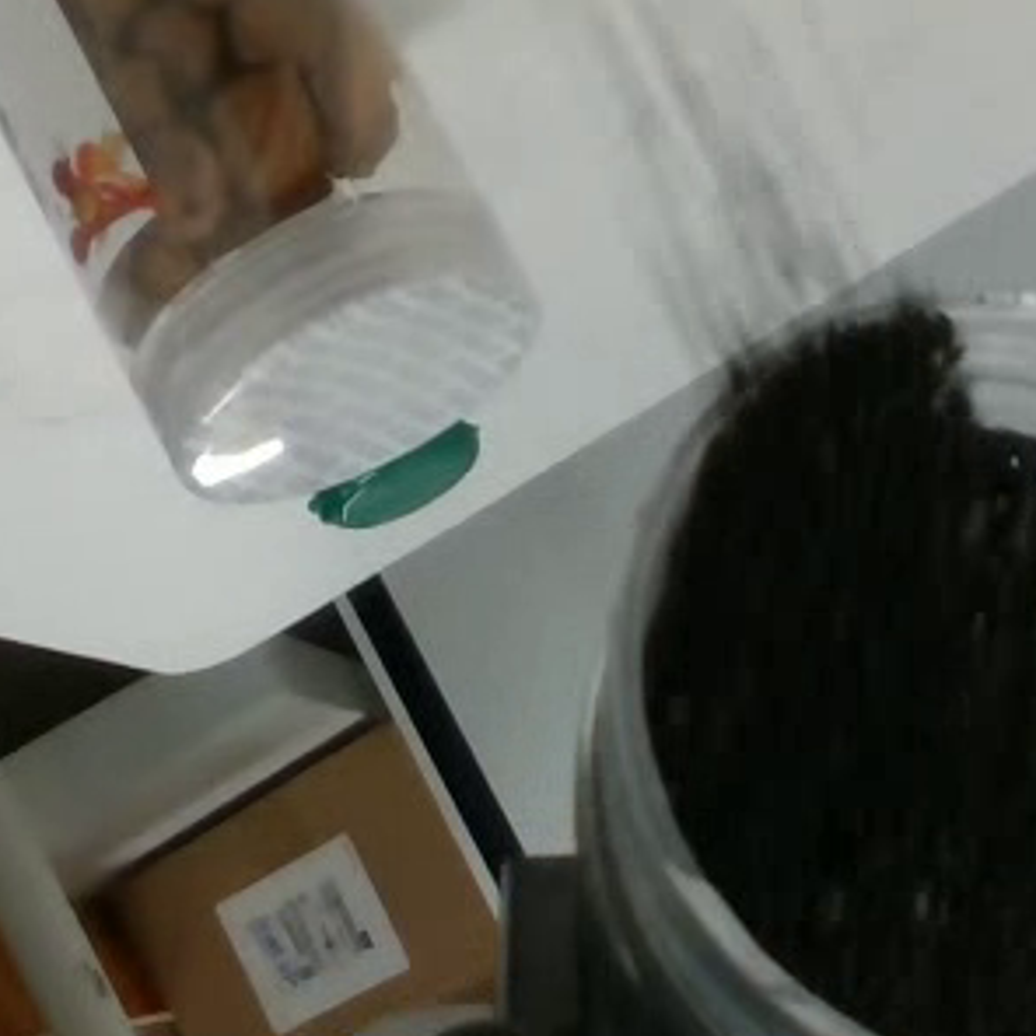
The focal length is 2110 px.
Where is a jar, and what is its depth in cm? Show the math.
Pixel: (302, 278)
Endpoints: (42, 209), (384, 31)
Span in the image = √((384 - 42)² + (209 - 31)²) = 386 px
Actual span ≈ 6.1 cm
Distance = focal length × actual span / span in the image = 2110 × 6.1 / 386 = 33.3 cm
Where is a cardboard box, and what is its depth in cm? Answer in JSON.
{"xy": [323, 908], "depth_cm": 131.1}
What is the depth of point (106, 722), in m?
1.225
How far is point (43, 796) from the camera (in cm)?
122.9
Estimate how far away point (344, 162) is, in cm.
32.2
